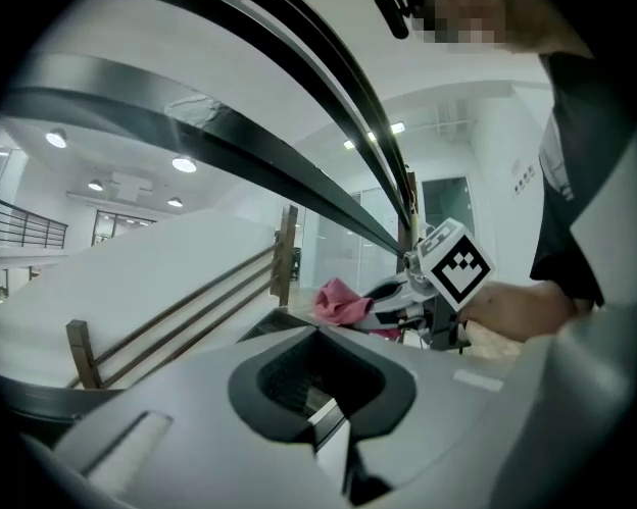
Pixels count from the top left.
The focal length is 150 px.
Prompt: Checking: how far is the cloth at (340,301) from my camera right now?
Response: 19.7 centimetres

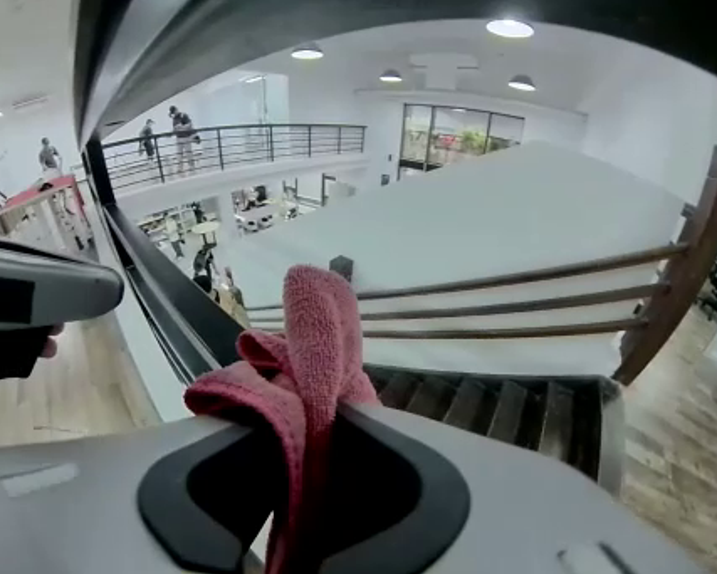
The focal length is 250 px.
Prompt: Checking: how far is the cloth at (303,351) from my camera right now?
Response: 8.8 centimetres

